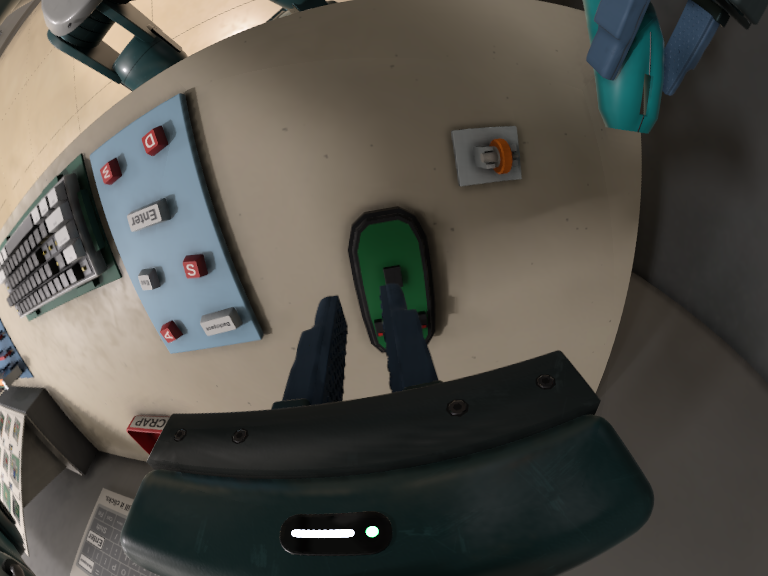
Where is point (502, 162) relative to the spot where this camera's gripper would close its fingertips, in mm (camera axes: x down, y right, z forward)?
(-86, 83, 6)

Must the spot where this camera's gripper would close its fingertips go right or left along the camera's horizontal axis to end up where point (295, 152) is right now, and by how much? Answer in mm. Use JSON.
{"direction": "left", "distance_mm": 49}

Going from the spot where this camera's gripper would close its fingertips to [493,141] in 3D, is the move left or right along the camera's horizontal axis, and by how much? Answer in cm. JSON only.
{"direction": "right", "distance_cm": 8.0}

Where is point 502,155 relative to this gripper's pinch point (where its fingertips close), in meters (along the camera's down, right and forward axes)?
(-0.090, 0.083, 0.004)

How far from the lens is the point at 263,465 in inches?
1.96

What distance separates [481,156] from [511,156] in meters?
0.020

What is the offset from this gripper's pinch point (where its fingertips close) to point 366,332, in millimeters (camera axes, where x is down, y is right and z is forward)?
(28, -4, 94)

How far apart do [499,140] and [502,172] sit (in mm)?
21

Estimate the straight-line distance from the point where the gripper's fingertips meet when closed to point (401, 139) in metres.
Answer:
0.114

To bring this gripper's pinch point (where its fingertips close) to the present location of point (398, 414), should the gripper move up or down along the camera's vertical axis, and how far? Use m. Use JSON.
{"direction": "down", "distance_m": 0.017}

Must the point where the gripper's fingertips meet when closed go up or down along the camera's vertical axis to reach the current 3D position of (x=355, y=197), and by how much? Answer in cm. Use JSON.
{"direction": "up", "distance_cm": 7.2}

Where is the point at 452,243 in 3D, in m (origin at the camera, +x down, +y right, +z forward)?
(-0.033, 0.051, 0.214)

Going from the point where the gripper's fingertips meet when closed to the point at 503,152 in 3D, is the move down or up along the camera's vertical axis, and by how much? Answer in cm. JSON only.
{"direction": "up", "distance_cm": 9.2}

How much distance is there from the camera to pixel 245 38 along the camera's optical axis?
134 millimetres

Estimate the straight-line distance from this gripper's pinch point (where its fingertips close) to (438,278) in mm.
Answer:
94

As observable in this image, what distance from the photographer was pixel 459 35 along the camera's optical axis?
0.471 ft

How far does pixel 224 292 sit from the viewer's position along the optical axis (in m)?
0.211

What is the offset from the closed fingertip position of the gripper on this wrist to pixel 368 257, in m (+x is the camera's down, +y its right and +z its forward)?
(-0.031, 0.000, 0.050)

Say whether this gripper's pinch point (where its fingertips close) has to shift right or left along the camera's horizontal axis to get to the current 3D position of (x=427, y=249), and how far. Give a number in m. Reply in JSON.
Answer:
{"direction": "right", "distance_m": 0.042}
